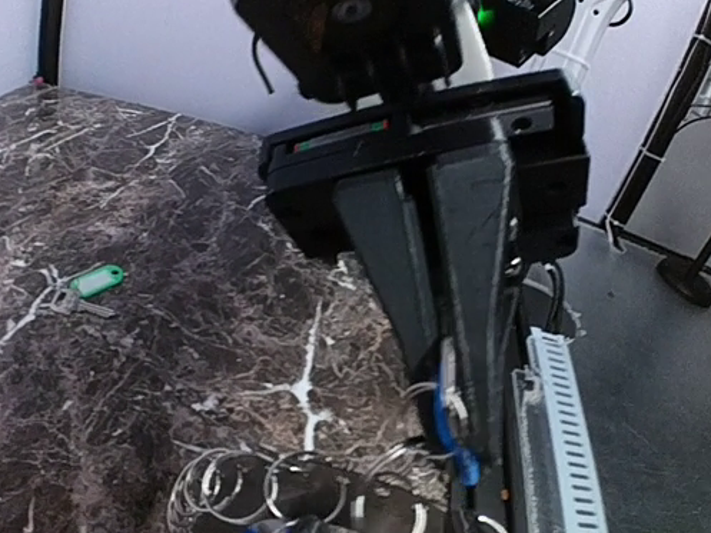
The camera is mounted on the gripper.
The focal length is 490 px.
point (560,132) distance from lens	13 centimetres
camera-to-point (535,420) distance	36 centimetres
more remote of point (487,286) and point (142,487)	Point (142,487)
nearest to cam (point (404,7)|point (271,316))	Point (404,7)
